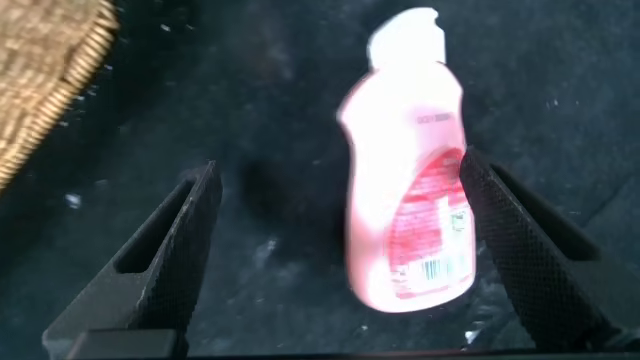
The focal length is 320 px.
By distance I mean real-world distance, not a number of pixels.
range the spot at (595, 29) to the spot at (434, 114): 100 millimeters
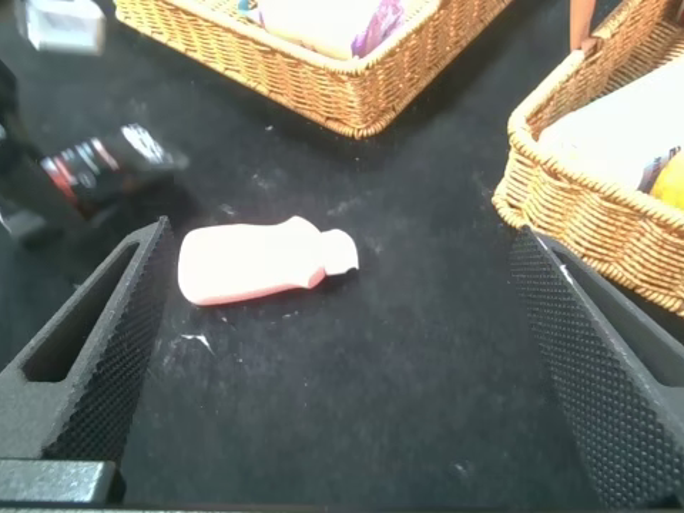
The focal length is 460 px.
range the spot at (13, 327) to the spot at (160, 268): 296 millimeters
